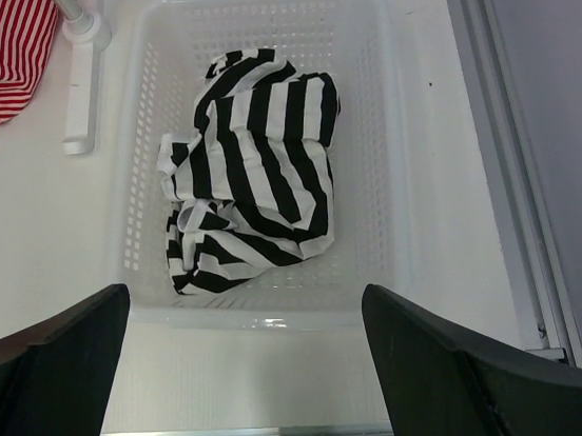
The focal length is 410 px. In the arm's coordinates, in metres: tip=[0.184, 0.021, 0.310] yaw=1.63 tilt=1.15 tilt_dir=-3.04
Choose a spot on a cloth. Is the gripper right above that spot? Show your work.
Cloth: pixel (248, 186)
Spot straight below the gripper: (273, 329)
Gap right in the picture ~ -0.023 m
Gap up in the picture ~ 0.140 m
Picture right, in the arm's axes = (cos(yaw), sin(yaw)) = (cos(1.63), sin(1.63)) = (-0.059, 0.998)
Picture up, in the arm's axes = (-sin(yaw), cos(yaw)) = (-0.998, -0.059)
Move = gap right * picture right + gap up * picture up = -0.023 * (-0.059, 0.998) + 0.140 * (-0.998, -0.059) = (-0.138, -0.031) m
New position = tip + move = (0.184, 0.021) + (-0.138, -0.031) = (0.046, -0.010) m
Length of the move = sqrt((-0.138)**2 + (-0.031)**2) = 0.141 m
Lined up (within 0.02 m)? 0.141 >= 0.02, so no
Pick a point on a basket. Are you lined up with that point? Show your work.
Basket: pixel (334, 32)
Spot straight below the gripper: (273, 329)
Gap right in the picture ~ 0.075 m
Gap up in the picture ~ 0.324 m
Picture right, in the arm's axes = (cos(yaw), sin(yaw)) = (cos(1.63), sin(1.63)) = (-0.059, 0.998)
Picture up, in the arm's axes = (-sin(yaw), cos(yaw)) = (-0.998, -0.059)
Move = gap right * picture right + gap up * picture up = 0.075 * (-0.059, 0.998) + 0.324 * (-0.998, -0.059) = (-0.328, 0.056) m
New position = tip + move = (0.184, 0.021) + (-0.328, 0.056) = (-0.144, 0.077) m
Length of the move = sqrt((-0.328)**2 + 0.056**2) = 0.333 m
Lined up (within 0.02 m)? 0.333 >= 0.02, so no
